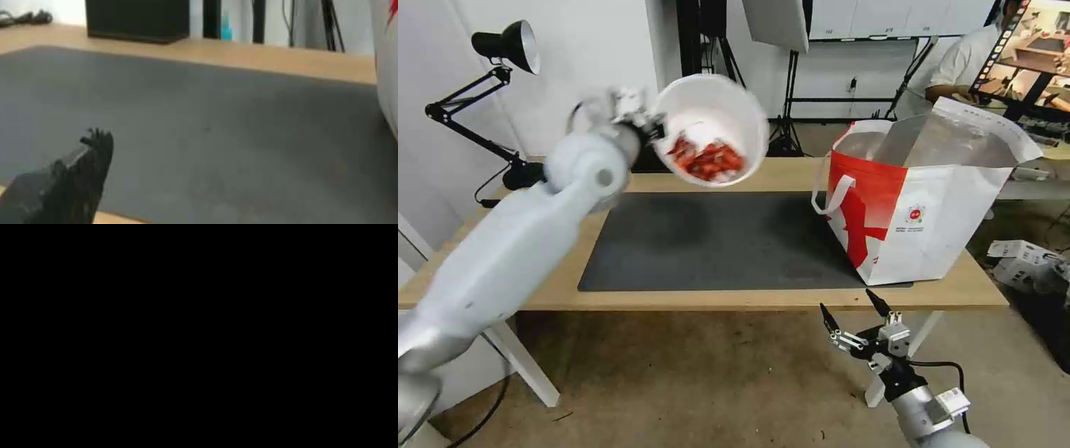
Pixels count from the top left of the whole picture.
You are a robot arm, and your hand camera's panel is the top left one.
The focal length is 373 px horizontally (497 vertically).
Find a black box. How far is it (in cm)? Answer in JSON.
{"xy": [136, 11], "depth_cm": 80.1}
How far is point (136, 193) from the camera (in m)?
0.299
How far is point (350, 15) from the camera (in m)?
2.933
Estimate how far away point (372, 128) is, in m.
0.428
